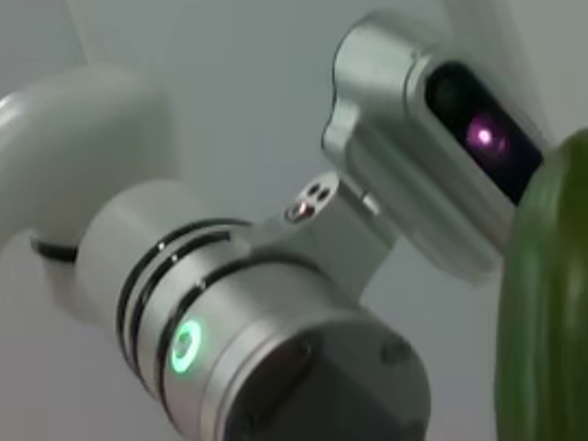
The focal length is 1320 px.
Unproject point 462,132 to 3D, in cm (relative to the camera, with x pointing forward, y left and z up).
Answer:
(34.2, -4.4, 2.3)

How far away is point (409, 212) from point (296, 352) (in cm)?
6.0

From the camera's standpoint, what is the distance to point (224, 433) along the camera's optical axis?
32.3 centimetres

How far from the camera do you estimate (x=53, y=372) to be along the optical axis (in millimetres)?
1388

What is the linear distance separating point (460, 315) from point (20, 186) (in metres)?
0.960

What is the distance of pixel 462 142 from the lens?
1.124 ft

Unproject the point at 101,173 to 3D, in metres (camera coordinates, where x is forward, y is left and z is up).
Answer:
(0.423, 0.061, 0.015)

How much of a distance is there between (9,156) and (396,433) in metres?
0.159

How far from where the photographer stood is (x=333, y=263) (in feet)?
1.188

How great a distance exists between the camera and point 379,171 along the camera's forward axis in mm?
357

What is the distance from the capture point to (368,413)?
33.1cm

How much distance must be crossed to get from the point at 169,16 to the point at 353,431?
1.055 m

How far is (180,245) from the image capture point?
367 mm

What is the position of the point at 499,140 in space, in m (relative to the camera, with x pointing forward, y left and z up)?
(0.341, -0.053, 0.021)

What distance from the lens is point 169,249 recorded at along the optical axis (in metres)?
0.368

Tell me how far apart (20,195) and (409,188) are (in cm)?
13.1

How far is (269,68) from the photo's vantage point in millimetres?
1330
